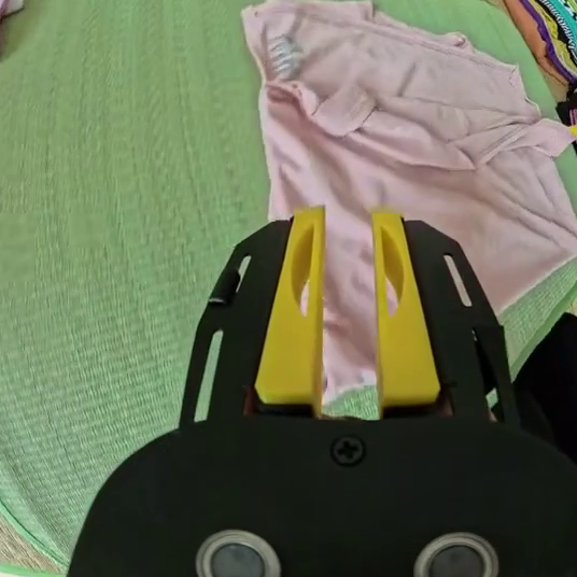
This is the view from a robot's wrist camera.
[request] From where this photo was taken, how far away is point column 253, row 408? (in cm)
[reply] 7.1
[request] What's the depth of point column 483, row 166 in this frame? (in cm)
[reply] 32.2
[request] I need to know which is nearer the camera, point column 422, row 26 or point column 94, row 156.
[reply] point column 94, row 156
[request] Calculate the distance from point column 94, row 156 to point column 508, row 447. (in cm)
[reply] 29.2
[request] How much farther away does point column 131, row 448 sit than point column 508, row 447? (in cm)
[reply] 16.9
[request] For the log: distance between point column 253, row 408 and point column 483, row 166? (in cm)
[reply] 41.0
